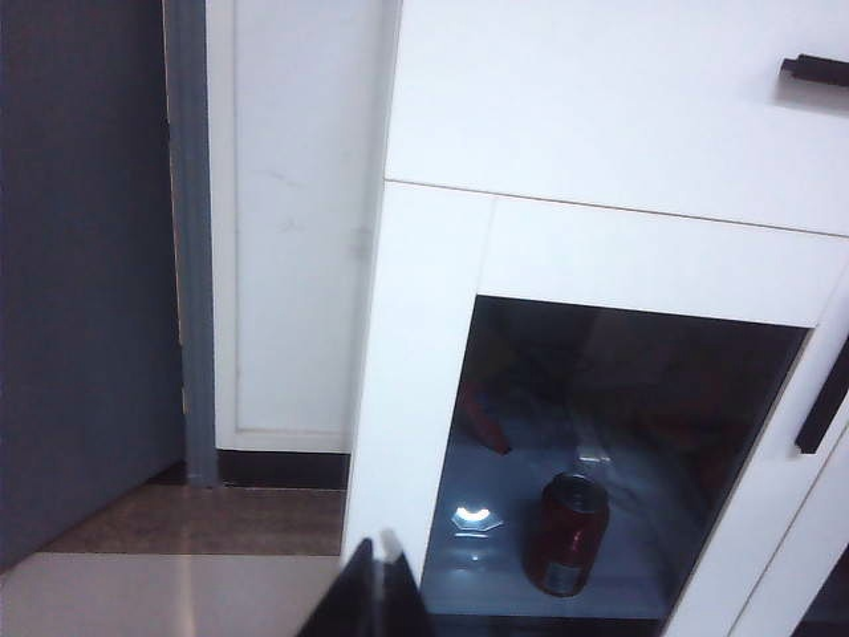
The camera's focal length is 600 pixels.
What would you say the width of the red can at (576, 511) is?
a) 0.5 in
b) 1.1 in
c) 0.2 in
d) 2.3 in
d) 2.3 in
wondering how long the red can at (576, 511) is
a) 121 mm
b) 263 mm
a) 121 mm
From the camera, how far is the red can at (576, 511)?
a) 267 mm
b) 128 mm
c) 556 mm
c) 556 mm
